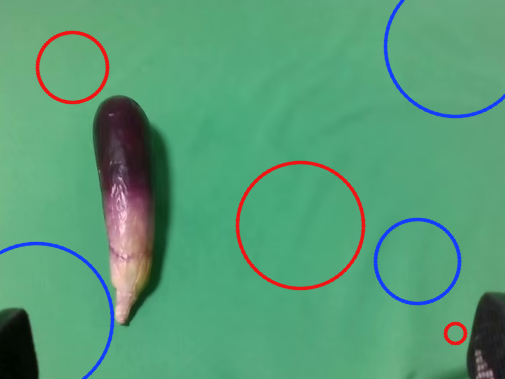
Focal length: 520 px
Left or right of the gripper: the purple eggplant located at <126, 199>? left
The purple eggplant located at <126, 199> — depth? 35.2cm
